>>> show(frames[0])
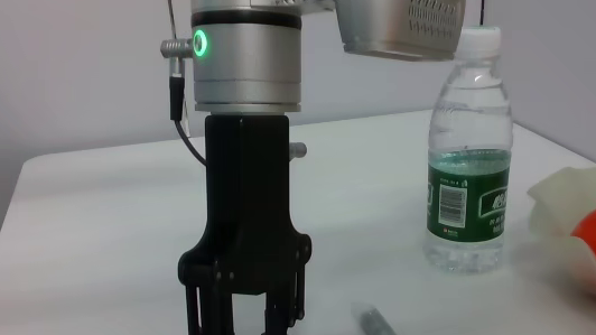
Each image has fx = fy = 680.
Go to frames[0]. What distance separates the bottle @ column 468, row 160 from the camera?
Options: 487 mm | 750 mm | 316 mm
487 mm
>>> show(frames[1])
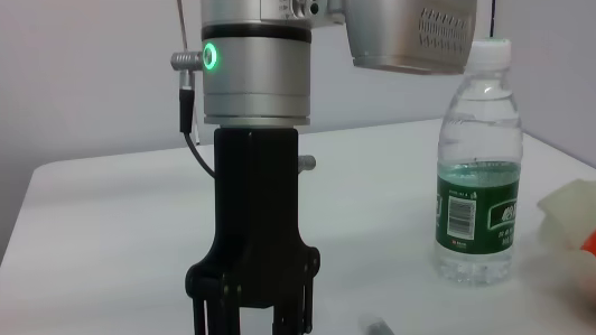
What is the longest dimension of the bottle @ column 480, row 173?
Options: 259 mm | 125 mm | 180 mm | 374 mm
180 mm
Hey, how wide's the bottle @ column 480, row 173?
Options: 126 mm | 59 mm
59 mm
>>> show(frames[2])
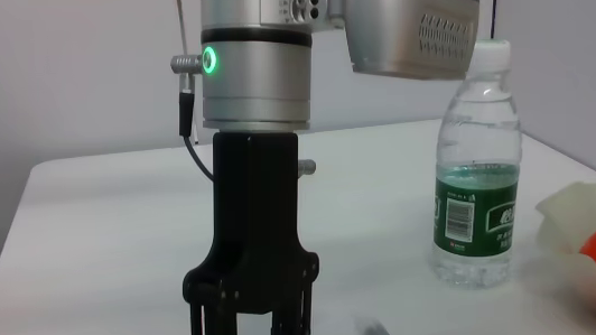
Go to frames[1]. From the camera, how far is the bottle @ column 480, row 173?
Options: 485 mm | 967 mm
485 mm
